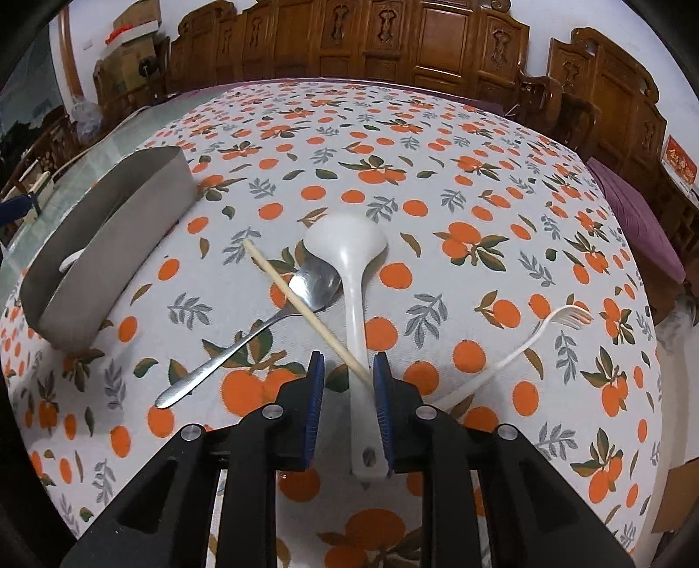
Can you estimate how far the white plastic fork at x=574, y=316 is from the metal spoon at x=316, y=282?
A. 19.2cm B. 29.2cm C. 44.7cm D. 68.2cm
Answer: A
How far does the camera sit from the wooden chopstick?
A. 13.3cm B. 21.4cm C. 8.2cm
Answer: A
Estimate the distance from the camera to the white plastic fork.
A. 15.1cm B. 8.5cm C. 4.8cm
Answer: A
